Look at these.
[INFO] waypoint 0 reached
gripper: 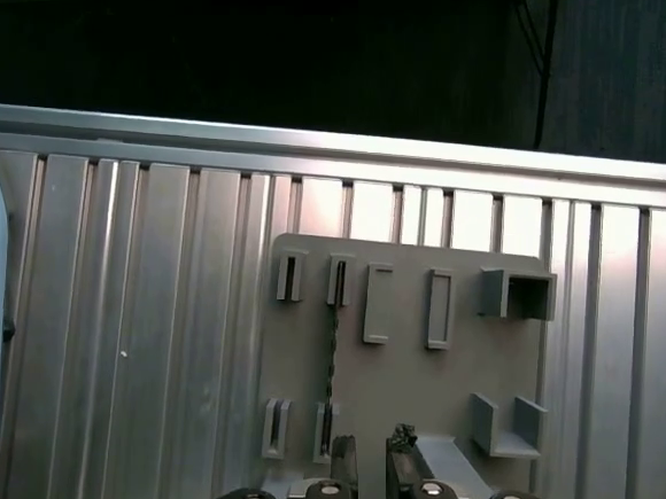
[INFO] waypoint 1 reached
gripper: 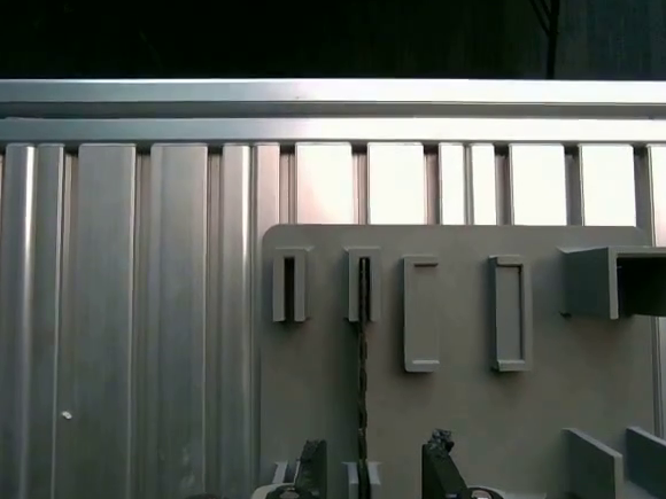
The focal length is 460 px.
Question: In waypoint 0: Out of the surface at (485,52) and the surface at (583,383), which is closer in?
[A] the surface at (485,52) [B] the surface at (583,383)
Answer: [B]

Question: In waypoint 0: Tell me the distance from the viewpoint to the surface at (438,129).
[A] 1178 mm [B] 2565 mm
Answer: [A]

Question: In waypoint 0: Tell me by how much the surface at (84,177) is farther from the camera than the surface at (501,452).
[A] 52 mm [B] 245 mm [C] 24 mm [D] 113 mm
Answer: [A]

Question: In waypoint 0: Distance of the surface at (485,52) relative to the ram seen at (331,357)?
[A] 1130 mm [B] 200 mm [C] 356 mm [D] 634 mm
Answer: [A]

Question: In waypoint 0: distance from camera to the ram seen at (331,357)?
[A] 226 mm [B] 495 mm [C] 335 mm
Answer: [C]

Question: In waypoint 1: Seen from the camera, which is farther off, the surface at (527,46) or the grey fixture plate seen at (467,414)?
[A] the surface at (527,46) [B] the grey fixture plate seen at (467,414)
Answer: [A]

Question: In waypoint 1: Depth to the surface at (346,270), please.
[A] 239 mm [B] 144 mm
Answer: [A]

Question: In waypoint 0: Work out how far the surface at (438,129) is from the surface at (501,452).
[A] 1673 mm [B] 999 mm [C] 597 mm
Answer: [B]

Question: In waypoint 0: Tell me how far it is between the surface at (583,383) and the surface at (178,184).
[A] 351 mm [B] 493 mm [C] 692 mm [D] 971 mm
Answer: [A]

